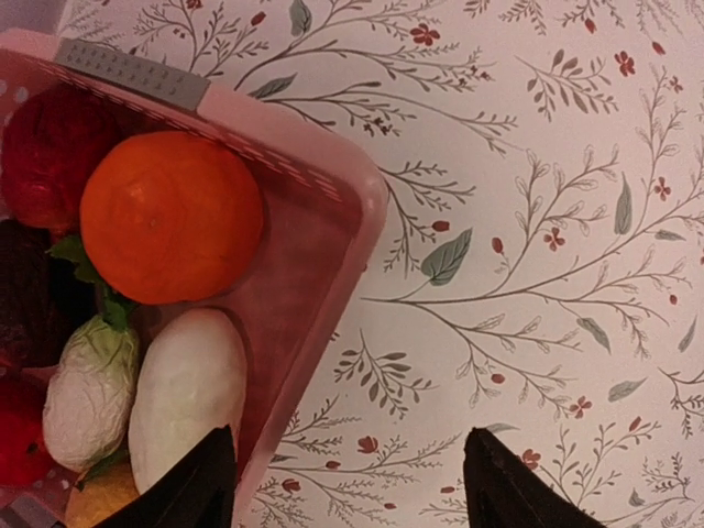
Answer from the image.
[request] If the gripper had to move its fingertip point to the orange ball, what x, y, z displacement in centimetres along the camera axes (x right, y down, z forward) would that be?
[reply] (-6.5, -7.0, 3.3)
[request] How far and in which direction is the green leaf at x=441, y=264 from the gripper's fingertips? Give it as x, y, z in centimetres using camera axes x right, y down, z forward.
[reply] (4.6, -4.9, 8.8)
